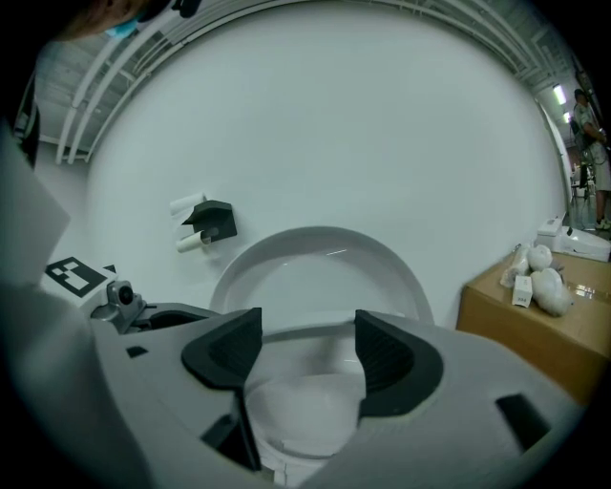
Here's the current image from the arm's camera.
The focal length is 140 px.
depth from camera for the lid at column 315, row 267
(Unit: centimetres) 21.2cm.
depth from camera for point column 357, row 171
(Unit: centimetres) 36.2cm.
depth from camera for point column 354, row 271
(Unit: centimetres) 20.7cm.
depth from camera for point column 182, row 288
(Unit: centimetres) 44.2cm.
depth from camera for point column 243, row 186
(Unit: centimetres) 39.0cm.
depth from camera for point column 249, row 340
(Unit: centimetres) 7.1cm.
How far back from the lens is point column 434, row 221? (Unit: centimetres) 35.3cm.
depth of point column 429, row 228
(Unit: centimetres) 35.7cm.
